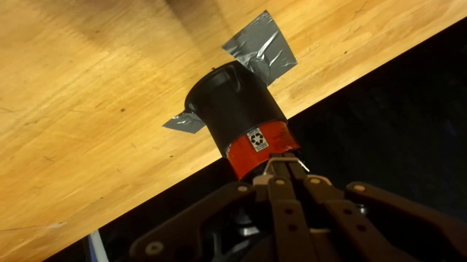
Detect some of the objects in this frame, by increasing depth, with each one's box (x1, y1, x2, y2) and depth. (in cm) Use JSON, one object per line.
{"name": "silver duct tape", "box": [222, 11, 297, 86], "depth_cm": 26.4}
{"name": "silver duct tape", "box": [163, 111, 205, 134], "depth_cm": 32.7}

